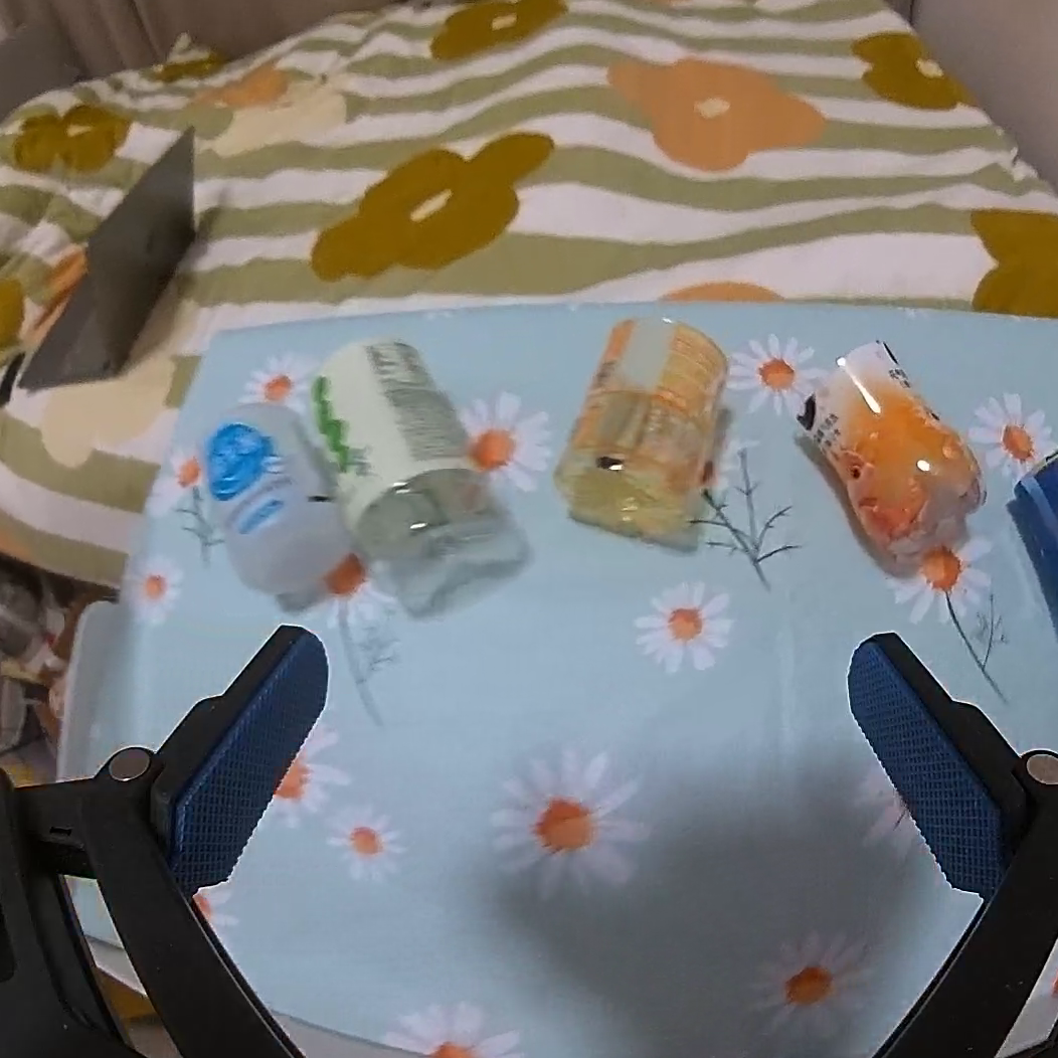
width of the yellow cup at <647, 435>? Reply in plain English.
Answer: Something like 2.4 in.
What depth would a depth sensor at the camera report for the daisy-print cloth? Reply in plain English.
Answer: Around 8.4 in.
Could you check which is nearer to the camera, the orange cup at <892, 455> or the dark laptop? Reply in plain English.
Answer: The nearer one is the orange cup.
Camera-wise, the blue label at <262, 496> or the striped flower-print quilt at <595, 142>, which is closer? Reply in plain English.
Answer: It's the blue label.
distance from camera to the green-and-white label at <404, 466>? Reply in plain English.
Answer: Depth: 9.2 in.
